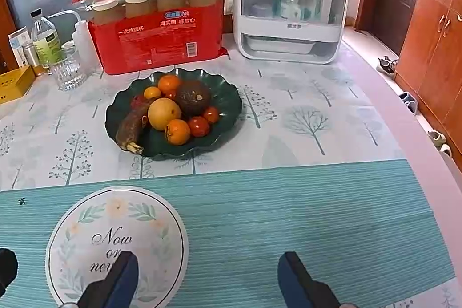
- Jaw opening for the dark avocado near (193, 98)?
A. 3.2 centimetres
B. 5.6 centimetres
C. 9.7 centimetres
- B.
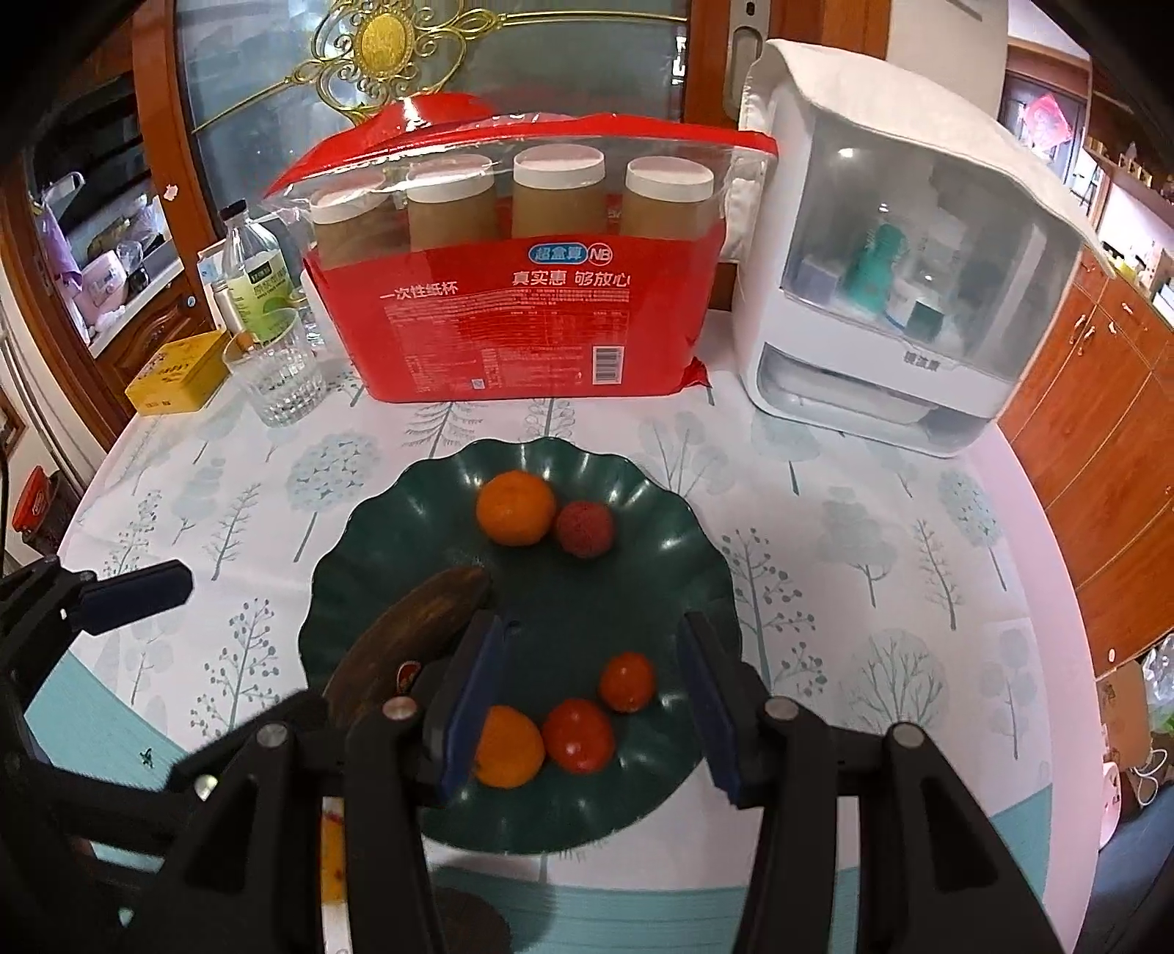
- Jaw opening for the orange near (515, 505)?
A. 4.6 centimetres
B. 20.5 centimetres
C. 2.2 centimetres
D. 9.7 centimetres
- A.
